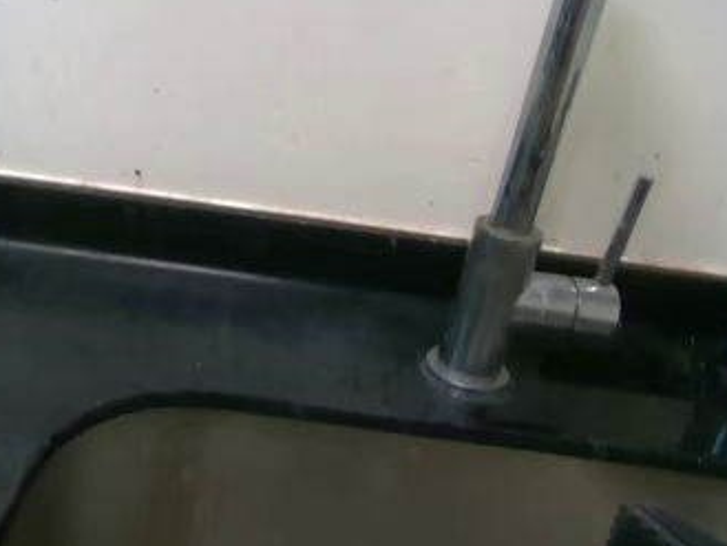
sensor-to-pixel x=496, y=509 distance (centimeters)	32
pixel x=191, y=215 distance to camera (centimeters)	40
pixel x=206, y=202 distance from lens (centimeters)	41
pixel x=412, y=169 distance from lens (centimeters)	42
pixel x=78, y=127 depth estimate (centimeters)	40
estimated depth of pixel x=385, y=275 (centimeters)	43
straight-line distance pixel x=385, y=275 to pixel x=78, y=127 (centimeters)	20
